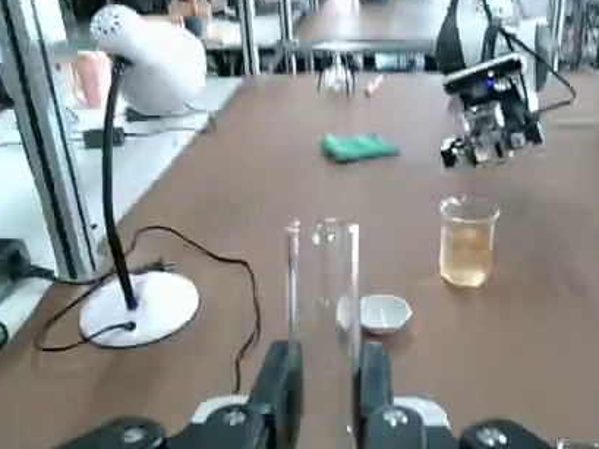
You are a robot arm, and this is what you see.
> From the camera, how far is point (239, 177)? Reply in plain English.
From the viewpoint of this photo, point (239, 177) is 1108 mm away.
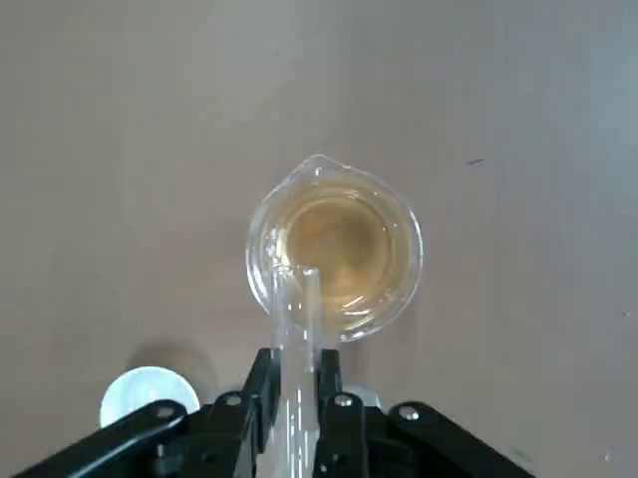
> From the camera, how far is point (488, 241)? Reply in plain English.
From the viewpoint of this photo, point (488, 241) is 266 mm away.
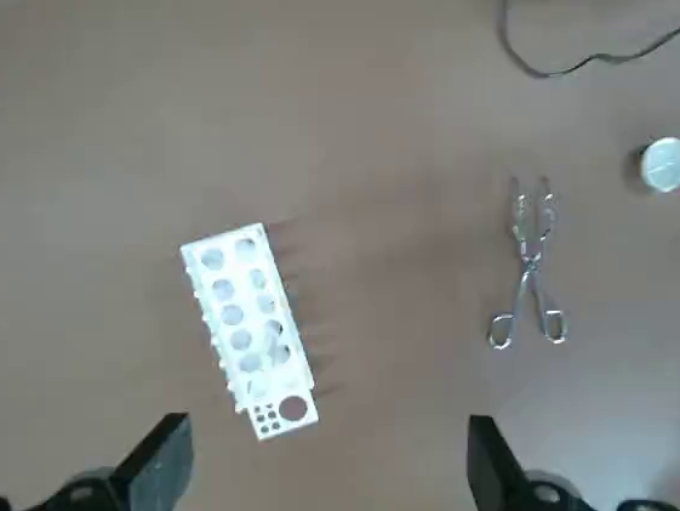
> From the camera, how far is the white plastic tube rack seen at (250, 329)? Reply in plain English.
From the viewpoint of this photo, the white plastic tube rack seen at (250, 329) is 496 mm away.
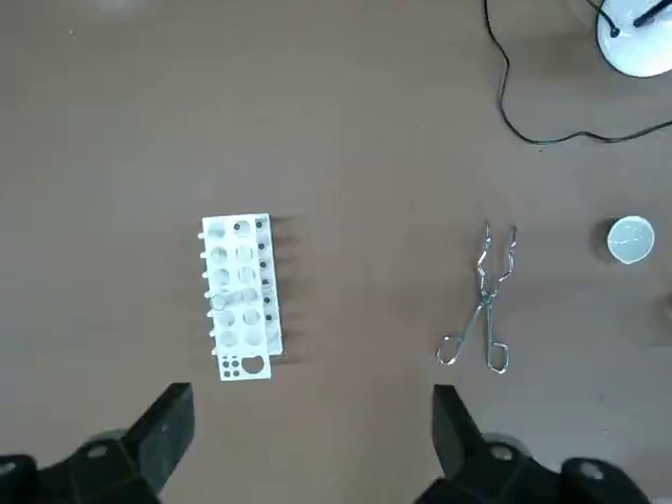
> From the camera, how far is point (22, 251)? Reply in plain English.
From the viewpoint of this photo, point (22, 251) is 641 mm away.
